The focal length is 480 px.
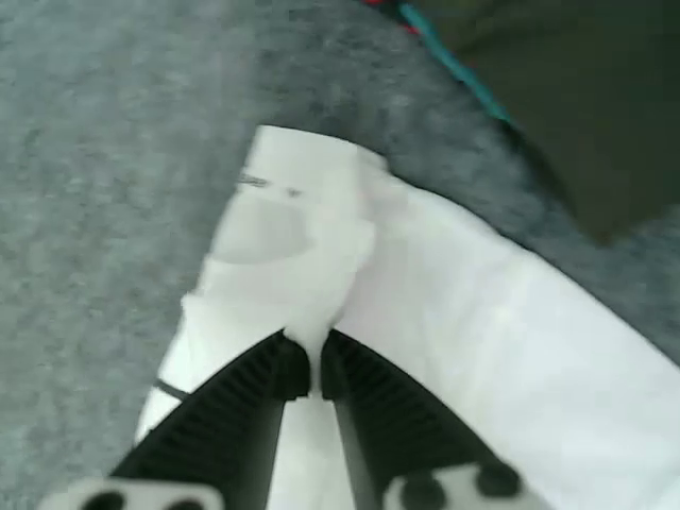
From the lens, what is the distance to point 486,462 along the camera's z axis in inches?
3.26

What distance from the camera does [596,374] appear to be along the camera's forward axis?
0.469 feet

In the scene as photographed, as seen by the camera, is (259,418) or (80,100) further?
(80,100)

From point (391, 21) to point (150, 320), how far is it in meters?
0.135

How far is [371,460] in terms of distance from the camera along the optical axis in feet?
0.286

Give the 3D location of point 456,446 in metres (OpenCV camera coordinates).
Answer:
(0.022, 0.035, 0.087)

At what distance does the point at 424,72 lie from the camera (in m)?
0.158

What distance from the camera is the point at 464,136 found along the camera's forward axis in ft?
0.520

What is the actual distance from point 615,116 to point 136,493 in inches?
6.19

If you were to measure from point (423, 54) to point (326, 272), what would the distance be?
0.253ft

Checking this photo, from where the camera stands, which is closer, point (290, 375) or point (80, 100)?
point (290, 375)

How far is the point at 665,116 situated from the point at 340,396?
12.8 centimetres

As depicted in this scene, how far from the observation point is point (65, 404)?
0.629ft

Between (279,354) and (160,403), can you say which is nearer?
(279,354)

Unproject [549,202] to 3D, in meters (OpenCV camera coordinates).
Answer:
(0.071, -0.015, 0.157)

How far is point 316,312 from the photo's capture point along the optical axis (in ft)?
0.479

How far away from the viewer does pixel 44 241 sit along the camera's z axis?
183 millimetres

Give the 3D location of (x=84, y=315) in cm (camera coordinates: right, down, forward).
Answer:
(-9.4, 2.5, 18.5)

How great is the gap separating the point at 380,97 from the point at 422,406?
102 mm

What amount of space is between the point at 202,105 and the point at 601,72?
128mm

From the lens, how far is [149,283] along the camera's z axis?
18.0 cm
